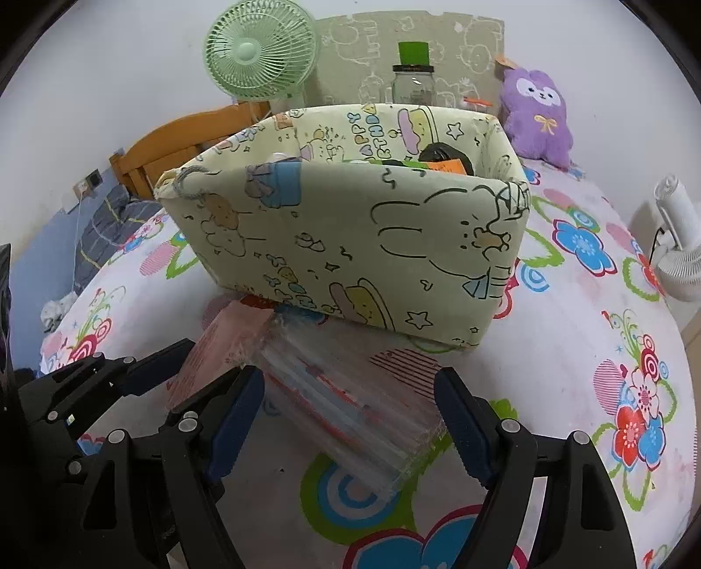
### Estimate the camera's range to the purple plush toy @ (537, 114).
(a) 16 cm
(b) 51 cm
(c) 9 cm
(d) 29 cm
d

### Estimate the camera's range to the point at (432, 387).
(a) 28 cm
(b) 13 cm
b

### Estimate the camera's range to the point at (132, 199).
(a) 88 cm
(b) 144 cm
a

